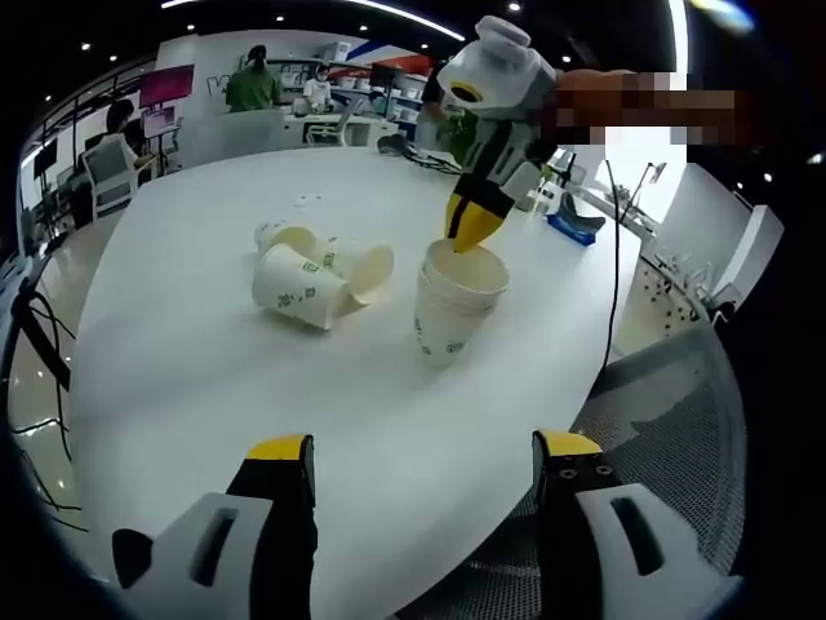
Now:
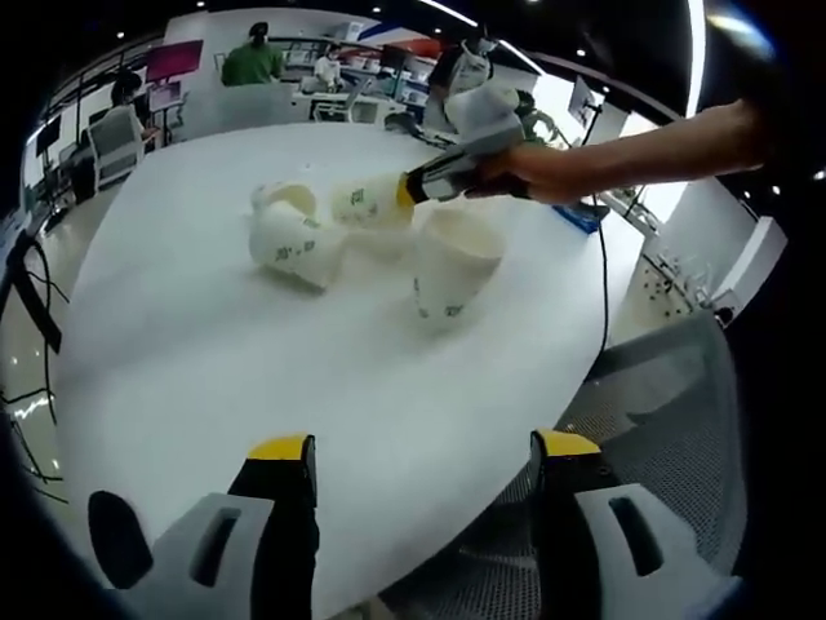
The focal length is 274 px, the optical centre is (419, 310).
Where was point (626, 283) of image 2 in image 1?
[627, 290]
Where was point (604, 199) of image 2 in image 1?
[598, 205]
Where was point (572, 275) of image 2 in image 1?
[571, 293]
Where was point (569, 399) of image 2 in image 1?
[572, 421]
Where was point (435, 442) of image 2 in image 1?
[443, 474]
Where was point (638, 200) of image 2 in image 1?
[632, 203]
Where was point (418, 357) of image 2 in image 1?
[423, 393]
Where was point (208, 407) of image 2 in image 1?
[224, 450]
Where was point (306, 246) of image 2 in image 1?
[307, 292]
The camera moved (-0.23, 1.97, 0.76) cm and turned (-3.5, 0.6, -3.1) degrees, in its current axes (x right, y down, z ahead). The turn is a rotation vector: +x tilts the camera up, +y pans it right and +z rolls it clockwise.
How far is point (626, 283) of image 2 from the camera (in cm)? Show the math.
Same point in image 1: (627, 290)
Lens distortion: too large to triangulate
Depth ≈ 54.6 cm
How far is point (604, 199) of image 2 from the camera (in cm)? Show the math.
Same point in image 1: (598, 205)
Lens distortion: too large to triangulate
Depth ≈ 261.3 cm
